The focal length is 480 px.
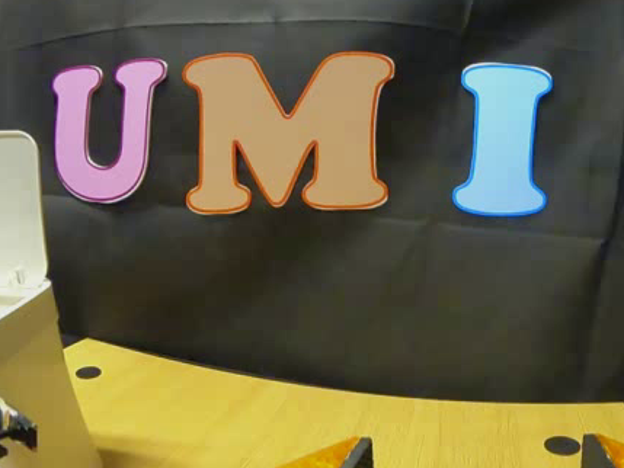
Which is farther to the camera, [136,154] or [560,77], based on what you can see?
[136,154]

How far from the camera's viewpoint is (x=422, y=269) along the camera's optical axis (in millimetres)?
751

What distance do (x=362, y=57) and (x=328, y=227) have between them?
31.8 centimetres

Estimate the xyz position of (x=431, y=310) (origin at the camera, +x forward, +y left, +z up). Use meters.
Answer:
(0.756, -0.193, -0.141)

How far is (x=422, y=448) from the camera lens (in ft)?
1.909

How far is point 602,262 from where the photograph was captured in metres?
0.673

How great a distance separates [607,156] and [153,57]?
0.828 m

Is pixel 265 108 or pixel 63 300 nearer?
pixel 265 108

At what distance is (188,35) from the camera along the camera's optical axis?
0.806 meters

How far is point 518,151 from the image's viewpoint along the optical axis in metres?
0.688

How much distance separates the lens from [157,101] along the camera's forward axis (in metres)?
0.834

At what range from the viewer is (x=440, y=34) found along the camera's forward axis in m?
0.698

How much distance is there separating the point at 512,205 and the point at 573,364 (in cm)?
33.6

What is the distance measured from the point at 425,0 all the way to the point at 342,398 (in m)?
0.755

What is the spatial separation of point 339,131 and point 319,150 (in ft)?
0.154

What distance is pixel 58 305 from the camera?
0.968 metres

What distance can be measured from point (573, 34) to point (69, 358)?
3.782ft

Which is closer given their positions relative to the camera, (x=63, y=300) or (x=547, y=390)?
(x=547, y=390)

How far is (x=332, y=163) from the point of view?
0.767 m

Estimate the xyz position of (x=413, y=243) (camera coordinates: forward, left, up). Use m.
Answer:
(0.749, -0.161, -0.016)

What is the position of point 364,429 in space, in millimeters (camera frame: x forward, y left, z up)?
(643, -62, -319)
